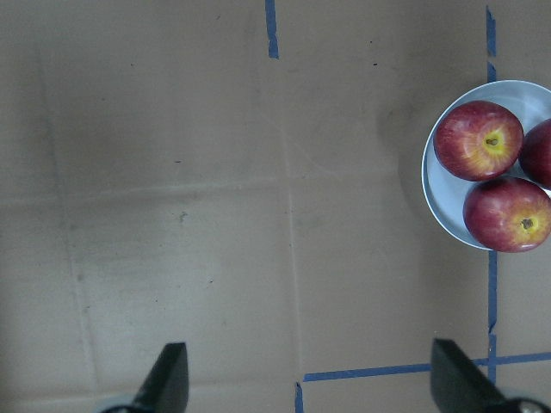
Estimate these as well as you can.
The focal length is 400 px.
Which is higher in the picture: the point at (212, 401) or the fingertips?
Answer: the fingertips
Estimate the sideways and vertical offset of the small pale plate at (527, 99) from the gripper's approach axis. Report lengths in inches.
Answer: right by 10.0 and up by 5.7
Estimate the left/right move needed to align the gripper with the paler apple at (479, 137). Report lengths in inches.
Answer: right by 6.8
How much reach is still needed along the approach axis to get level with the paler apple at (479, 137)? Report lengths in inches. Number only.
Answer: 8.8
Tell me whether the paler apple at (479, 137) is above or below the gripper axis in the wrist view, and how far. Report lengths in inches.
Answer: up by 4.0
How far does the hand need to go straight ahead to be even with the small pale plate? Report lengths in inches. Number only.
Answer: 11.2
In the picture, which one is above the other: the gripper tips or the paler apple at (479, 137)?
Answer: the paler apple at (479, 137)
